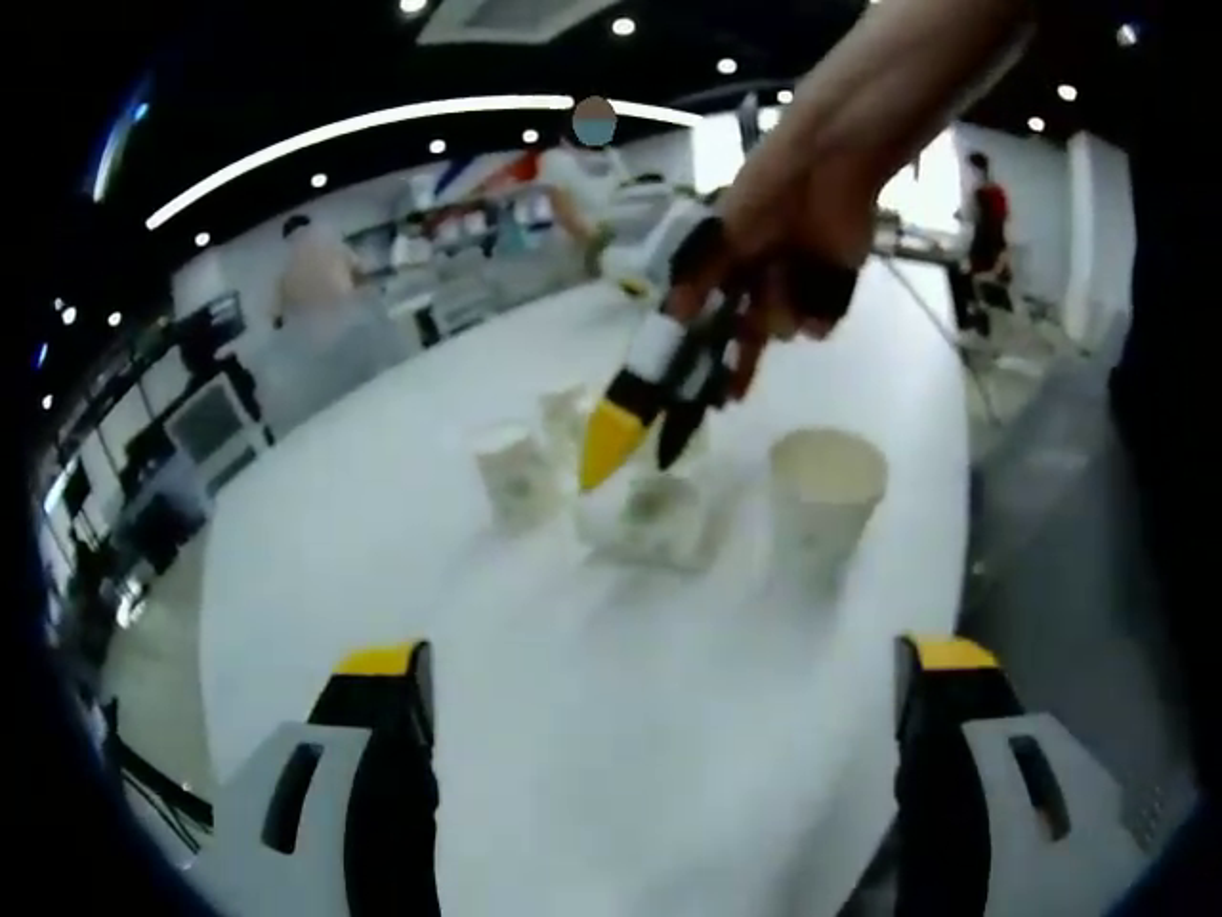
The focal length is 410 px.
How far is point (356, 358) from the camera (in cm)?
85.2
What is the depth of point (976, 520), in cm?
26.6
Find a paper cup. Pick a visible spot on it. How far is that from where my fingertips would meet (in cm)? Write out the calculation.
Where the fingertips would meet: pixel (645, 626), depth ≈ 12.4 cm
Paper cup: pixel (516, 469), depth ≈ 29.7 cm
Forward = object depth − fingertip depth = 29.7 − 12.4 = 17.3 cm
Right of the fingertips ≈ -10.1 cm
Down from the fingertips ≈ -5.1 cm
Distance = √(forward² + right² + down²) = √(17.3² + (-10.1)² + (-5.1)²) = 20.7 cm
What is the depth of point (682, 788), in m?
0.159
